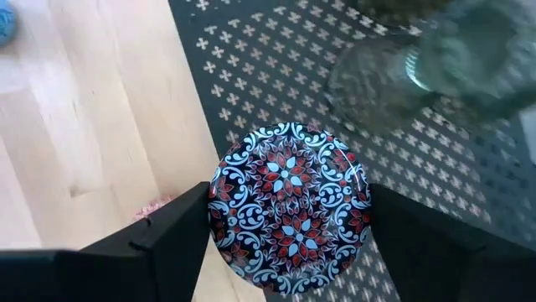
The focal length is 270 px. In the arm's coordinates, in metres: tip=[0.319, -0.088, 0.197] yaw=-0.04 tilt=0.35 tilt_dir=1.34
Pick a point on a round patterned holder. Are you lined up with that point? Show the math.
Round patterned holder: at (288, 205)
Going straight down, the gripper lands at: (293, 195)
Offset right in the picture: about -0.004 m
Offset up in the picture: about -0.001 m
Picture right, in the arm's axes = (cos(yaw), sin(yaw)) = (cos(-0.04), sin(-0.04)) = (0.999, -0.040)
Picture up, in the arm's axes = (-sin(yaw), cos(yaw)) = (0.040, 0.999)
Move = offset right * picture right + offset up * picture up = -0.004 * (0.999, -0.040) + (-0.001) * (0.040, 0.999) = (-0.004, -0.001) m
Goal = tip + move = (0.319, -0.088) + (-0.004, -0.001) = (0.315, -0.089) m
Length of the move = sqrt((-0.004)^2 + (-0.001)^2) = 0.004 m
Lined up (within 0.02 m)? 0.004 < 0.02, so yes
